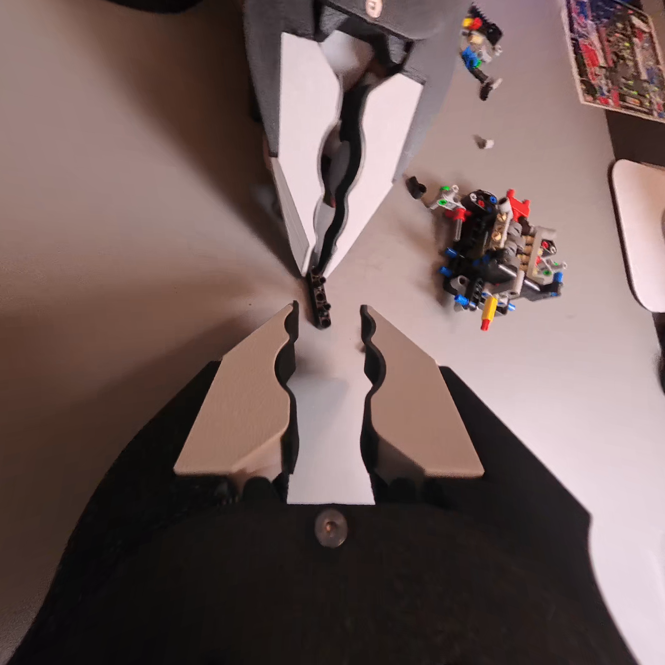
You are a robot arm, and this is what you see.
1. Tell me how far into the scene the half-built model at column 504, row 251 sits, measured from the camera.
about 0.168 meters
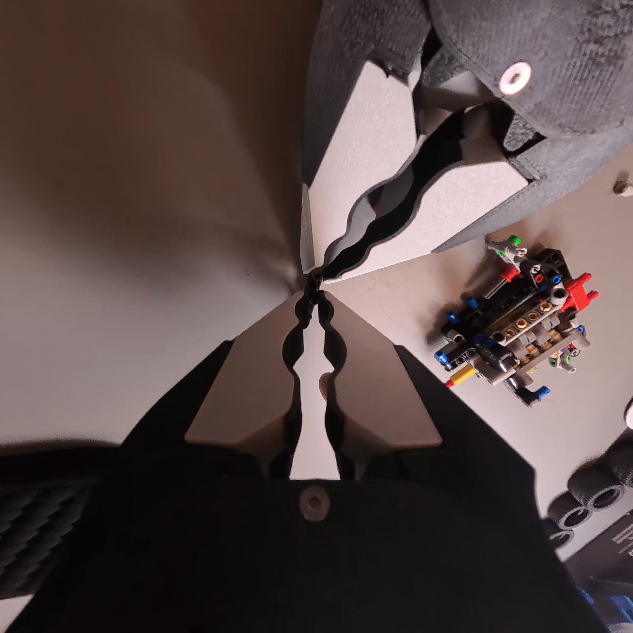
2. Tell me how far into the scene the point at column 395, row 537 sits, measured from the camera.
about 0.045 meters
